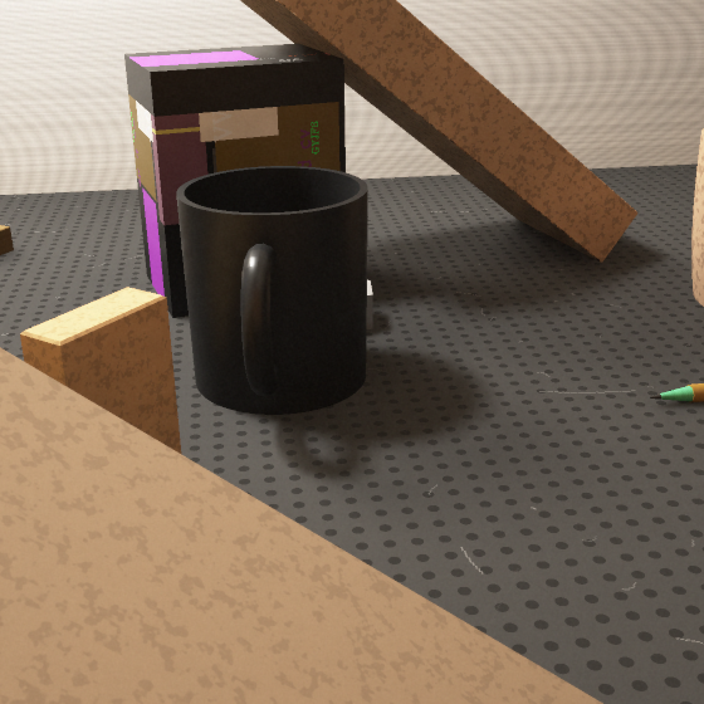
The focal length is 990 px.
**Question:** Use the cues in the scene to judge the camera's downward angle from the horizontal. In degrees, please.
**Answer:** 24

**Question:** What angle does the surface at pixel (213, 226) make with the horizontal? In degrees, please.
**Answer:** 89

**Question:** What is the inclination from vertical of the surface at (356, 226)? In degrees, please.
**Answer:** 1

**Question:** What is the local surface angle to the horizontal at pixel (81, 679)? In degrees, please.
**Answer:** 31

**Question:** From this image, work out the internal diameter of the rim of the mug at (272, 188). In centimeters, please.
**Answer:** 6.7

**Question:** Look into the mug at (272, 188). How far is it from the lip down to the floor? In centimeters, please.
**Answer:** 7.1

